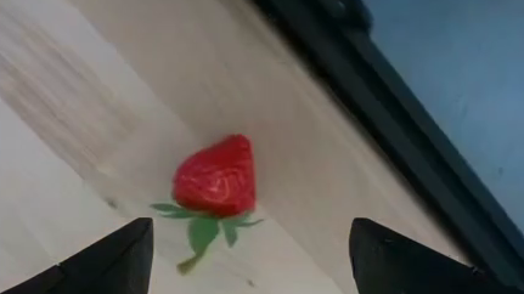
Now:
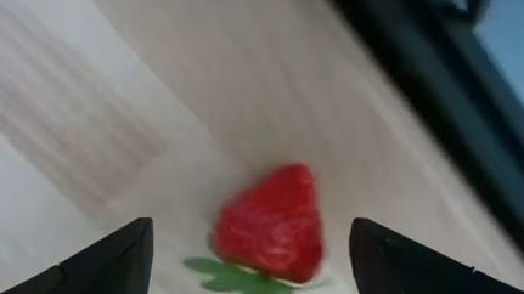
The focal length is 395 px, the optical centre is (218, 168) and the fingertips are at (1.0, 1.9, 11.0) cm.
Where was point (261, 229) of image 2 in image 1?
[207, 177]
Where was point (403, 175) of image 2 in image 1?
[323, 143]
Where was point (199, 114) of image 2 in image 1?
[165, 99]
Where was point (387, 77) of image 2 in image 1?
[307, 71]
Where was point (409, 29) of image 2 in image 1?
[317, 34]
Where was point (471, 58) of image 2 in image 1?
[368, 57]
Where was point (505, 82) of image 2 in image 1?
[397, 75]
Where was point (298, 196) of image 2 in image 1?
[238, 156]
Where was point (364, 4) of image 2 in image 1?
[283, 16]
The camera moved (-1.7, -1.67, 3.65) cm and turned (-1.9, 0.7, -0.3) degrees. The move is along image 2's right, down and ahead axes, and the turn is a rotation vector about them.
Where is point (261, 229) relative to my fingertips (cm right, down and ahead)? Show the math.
Match in image 1: (207, 177)
Lens distortion: small
Without the rotation = (207, 177) rotated by (1.9, -0.7, 0.3) degrees = (202, 164)
Disparity in y = 164 - 229 = -65 px
Pixels from centre = 164 - 168 = -4 px
Depth = (focal length · move down - pixels from centre · move ahead) / disparity = (395 · (-1.67) - (-4) · 3.65) / (-65) = (-659.65 - (-14.6)) / (-65) = -645.05 / (-65) = 9.9 cm
Right of the camera = (x - centre x) · depth / focal length = (261 - 218) · 9.9 / 395 = 1.1 cm
Down from the camera = (y - centre y) · depth / focal length = (229 - 168) · 9.9 / 395 = 1.5 cm
From the fingertips = (right, down, depth) - fingertips = (1.1, 1.5, 9.9) - (1.0, 1.9, 11.0) = (0.1, -0.4, -1.1) cm
If I closed now, would that point be between the fingertips? yes
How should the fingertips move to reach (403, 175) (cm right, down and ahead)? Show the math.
Match in image 1: (323, 143)
Lens distortion: small
Without the rotation = (323, 143) rotated by (1.9, -0.7, 0.3) degrees = (318, 130)
Disparity in x = 318 - 403 = -85 px
Pixels from centre = 318 - 218 = 100 px
Depth = (focal length · move right - pixels from centre · move ahead) / disparity = (395 · (-1.7) - 100 · 3.65) / (-85) = (-671.5 - 365) / (-85) = -1036.5 / (-85) = 12.2 cm
Right of the camera = (x - centre x) · depth / focal length = (403 - 218) · 12.2 / 395 = 5.7 cm
Down from the camera = (y - centre y) · depth / focal length = (175 - 168) · 12.2 / 395 = 0.2 cm
From the fingertips = (right, down, depth) - fingertips = (5.7, 0.2, 12.2) - (1.0, 1.9, 11.0) = (4.7, -1.7, 1.2) cm
If I closed now, would that point be between the fingertips? no
